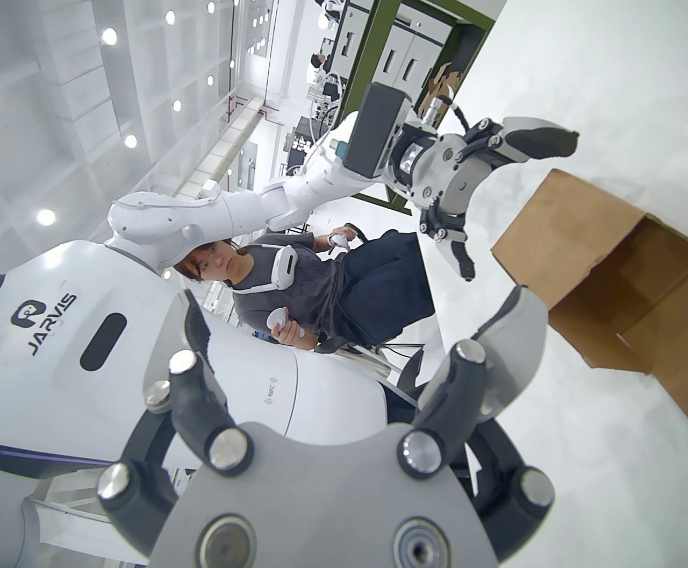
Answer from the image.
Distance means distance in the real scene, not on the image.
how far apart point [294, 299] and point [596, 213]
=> around 86.3 cm
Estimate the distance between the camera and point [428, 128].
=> around 28.2 cm
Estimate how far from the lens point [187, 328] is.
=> around 8.8 cm
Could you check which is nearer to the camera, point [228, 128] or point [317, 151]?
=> point [317, 151]
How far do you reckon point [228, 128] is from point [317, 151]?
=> around 718.0 cm
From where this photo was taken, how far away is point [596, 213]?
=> around 14.9 cm
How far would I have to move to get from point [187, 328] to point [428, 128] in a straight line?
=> around 30.5 cm
